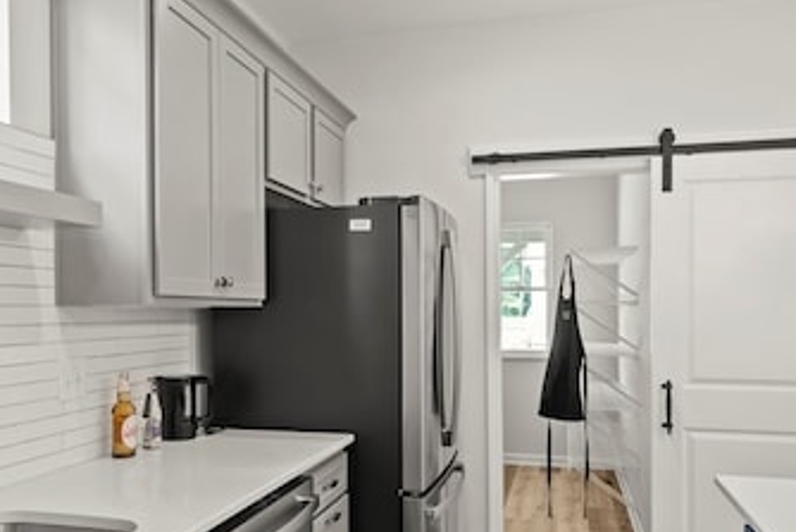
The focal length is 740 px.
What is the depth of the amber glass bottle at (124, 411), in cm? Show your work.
Endpoints: (124, 374), (124, 458)
Real size: about 26.8 cm
Size in pixels = 458 - 374 = 84 px
Depth = focal length * real size / size in pixels = 740 * 26.8 / 84 = 236.1 cm
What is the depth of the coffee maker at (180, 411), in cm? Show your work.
Endpoints: (180, 375), (180, 440)
Real size: about 23.2 cm
Size in pixels = 440 - 375 = 65 px
Depth = focal length * real size / size in pixels = 740 * 23.2 / 65 = 264.1 cm
